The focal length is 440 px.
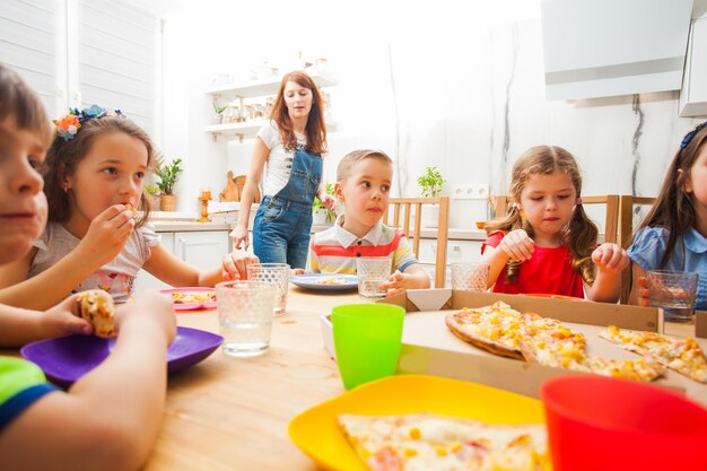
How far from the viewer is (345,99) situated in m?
3.84

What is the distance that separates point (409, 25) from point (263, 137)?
173cm

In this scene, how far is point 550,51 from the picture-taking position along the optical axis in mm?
2709

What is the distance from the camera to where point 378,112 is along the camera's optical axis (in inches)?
145

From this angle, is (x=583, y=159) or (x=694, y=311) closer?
(x=694, y=311)

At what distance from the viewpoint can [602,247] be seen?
48.8 inches

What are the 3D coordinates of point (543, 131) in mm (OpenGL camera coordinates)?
(1339, 731, -3104)

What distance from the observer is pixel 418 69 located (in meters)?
3.52

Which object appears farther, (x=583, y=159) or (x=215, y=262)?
(x=215, y=262)

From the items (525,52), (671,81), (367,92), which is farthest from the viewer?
(367,92)

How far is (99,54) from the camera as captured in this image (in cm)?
358

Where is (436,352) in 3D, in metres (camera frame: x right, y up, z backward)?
(0.10, -0.14, -0.54)

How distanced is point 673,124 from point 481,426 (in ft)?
10.2

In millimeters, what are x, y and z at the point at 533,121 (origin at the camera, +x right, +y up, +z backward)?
(1280, 811, -3135)

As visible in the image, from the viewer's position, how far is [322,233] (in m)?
1.94

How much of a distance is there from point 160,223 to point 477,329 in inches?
114

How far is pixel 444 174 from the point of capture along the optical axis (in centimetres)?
346

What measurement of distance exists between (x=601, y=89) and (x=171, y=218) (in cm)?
347

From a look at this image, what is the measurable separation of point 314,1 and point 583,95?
2306mm

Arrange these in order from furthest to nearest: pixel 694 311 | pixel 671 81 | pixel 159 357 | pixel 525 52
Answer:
pixel 525 52
pixel 671 81
pixel 694 311
pixel 159 357

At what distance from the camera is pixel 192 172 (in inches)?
164

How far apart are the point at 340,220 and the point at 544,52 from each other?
5.94 feet

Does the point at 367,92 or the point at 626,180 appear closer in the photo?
the point at 626,180
